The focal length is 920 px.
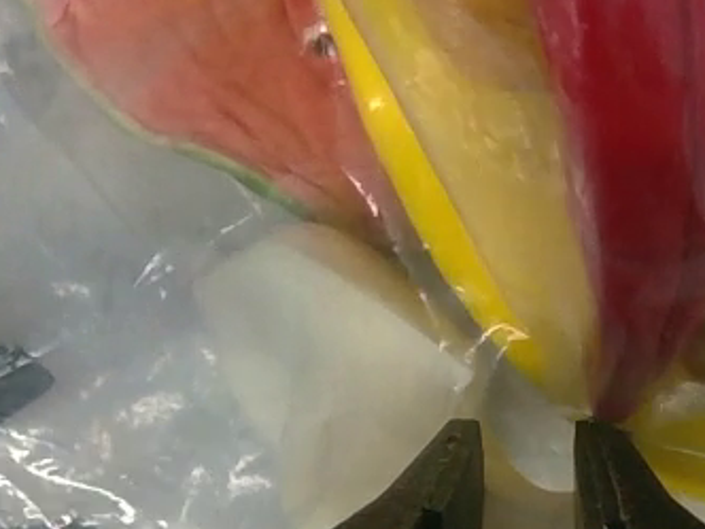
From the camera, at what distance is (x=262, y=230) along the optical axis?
0.18m

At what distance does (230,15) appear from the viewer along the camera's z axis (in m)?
0.15

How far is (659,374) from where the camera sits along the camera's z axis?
0.13m

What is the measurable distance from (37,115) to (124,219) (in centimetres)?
2.7

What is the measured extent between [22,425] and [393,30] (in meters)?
0.14

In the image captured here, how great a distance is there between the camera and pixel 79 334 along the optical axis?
8.70 inches

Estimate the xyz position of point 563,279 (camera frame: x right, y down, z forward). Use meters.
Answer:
(0.031, 0.002, 0.131)

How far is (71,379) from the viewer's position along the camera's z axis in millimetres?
226

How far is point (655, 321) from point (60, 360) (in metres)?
0.14

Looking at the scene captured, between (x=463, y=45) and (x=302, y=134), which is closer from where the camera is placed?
(x=463, y=45)

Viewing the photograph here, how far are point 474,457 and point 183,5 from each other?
7.7 centimetres

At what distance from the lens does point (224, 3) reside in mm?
145

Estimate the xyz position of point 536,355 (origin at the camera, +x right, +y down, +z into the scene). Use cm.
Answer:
(2.8, 1.4, 13.7)

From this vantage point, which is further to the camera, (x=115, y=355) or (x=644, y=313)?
(x=115, y=355)

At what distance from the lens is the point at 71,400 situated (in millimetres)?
229

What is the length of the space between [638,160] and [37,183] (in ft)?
0.46

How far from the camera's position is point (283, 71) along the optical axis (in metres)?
0.15

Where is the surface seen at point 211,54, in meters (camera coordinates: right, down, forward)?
(-0.020, -0.031, 0.147)

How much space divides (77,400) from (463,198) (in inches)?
5.10

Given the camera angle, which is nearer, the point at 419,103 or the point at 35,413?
the point at 419,103

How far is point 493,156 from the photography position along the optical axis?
13.0 cm

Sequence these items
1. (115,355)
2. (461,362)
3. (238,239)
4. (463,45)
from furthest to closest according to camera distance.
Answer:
(115,355) > (238,239) > (461,362) > (463,45)

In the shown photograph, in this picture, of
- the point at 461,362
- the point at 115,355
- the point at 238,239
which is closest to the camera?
the point at 461,362
